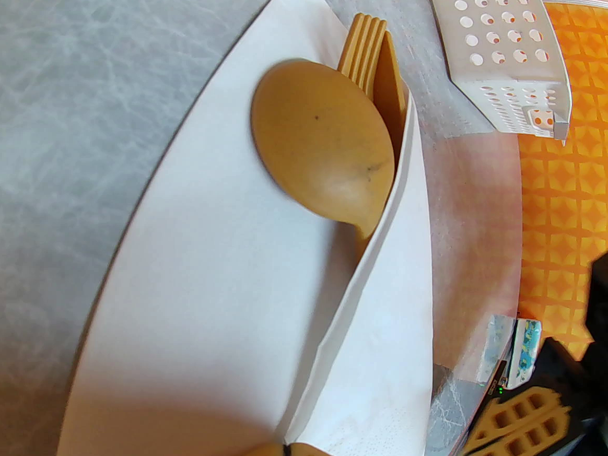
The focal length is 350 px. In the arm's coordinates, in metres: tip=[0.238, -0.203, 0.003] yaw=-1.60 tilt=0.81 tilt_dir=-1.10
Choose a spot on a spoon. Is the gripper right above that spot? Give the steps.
Spoon: pixel (320, 150)
Where the gripper would land: (257, 438)
Error right in the picture: about 0.003 m
Error up in the picture: about 0.075 m
Picture right, in the arm's axes = (cos(yaw), sin(yaw)) = (cos(-1.60), sin(-1.60)) = (-0.029, -1.000)
Picture up, in the arm's axes = (-sin(yaw), cos(yaw)) = (1.000, -0.029)
Move = error right * picture right + error up * picture up = 0.003 * (-0.029, -1.000) + 0.075 * (1.000, -0.029) = (0.075, -0.005) m
New position = tip + move = (0.238, -0.203) + (0.075, -0.005) = (0.313, -0.208) m
Length of the move = sqrt(0.075^2 + (-0.005)^2) = 0.075 m
Lined up (within 0.02 m)? 0.075 >= 0.02, so no
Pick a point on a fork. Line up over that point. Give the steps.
Fork: pixel (363, 48)
Where the gripper would land: (257, 438)
Error right in the picture: about 0.025 m
Error up in the picture: about 0.113 m
Picture right, in the arm's axes = (cos(yaw), sin(yaw)) = (cos(-1.60), sin(-1.60)) = (-0.029, -1.000)
Picture up, in the arm's axes = (-sin(yaw), cos(yaw)) = (1.000, -0.029)
Move = error right * picture right + error up * picture up = 0.025 * (-0.029, -1.000) + 0.113 * (1.000, -0.029) = (0.112, -0.028) m
New position = tip + move = (0.238, -0.203) + (0.112, -0.028) = (0.350, -0.231) m
Length of the move = sqrt(0.112^2 + (-0.028)^2) = 0.115 m
Already lined up (within 0.02 m)? 0.115 >= 0.02, so no
